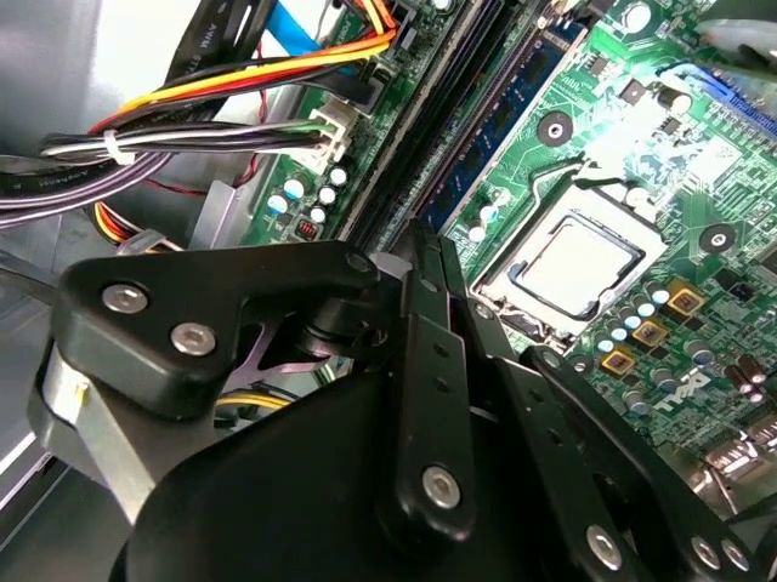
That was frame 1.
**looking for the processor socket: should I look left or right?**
right

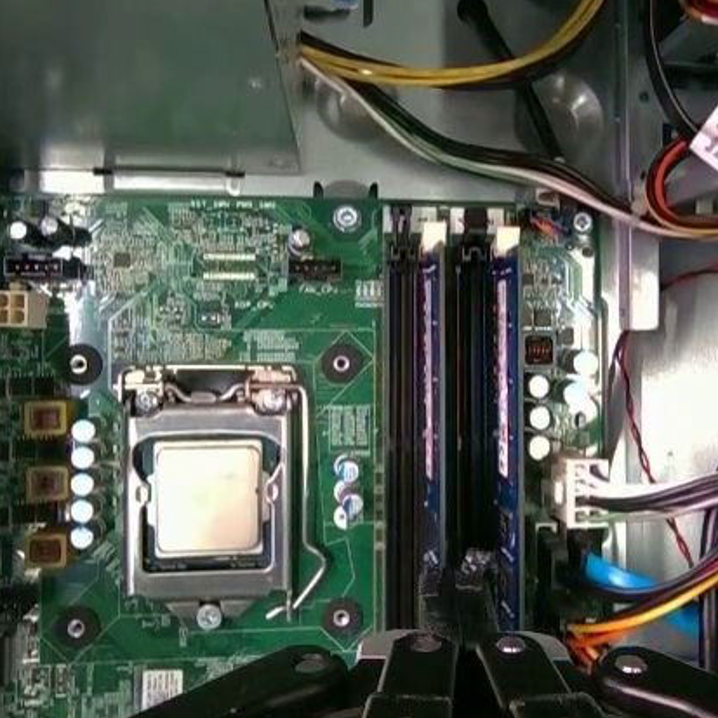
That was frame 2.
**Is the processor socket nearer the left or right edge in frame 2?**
left

